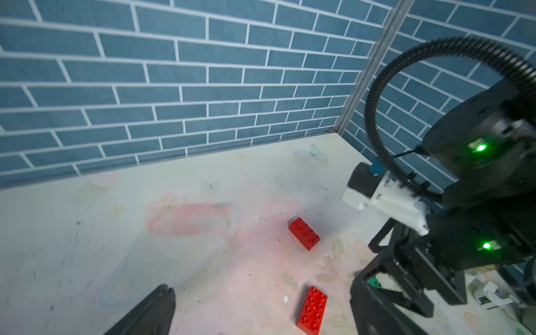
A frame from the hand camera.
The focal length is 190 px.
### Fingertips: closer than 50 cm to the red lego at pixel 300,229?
Yes.

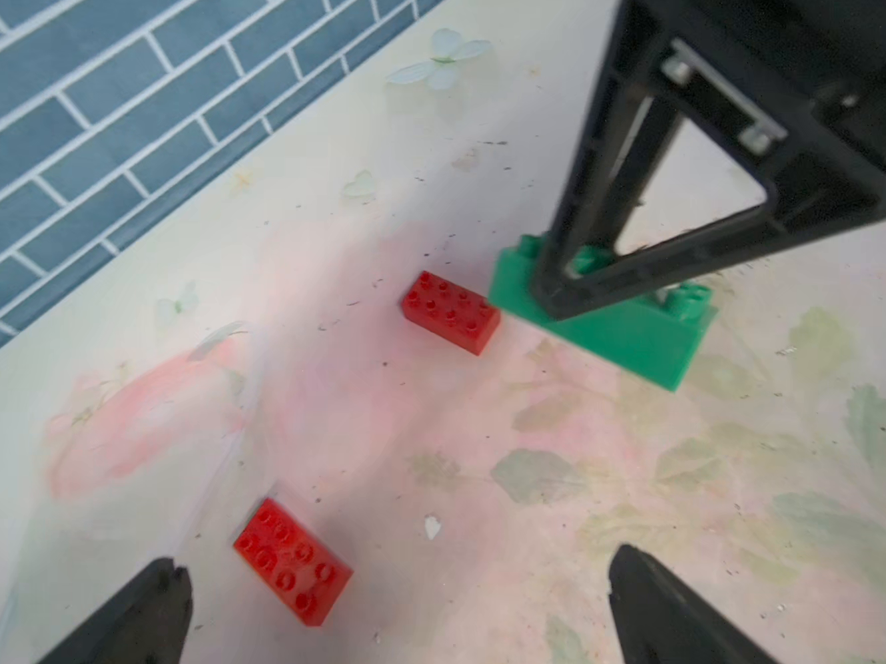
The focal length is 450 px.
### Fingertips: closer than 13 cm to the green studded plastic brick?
Yes.

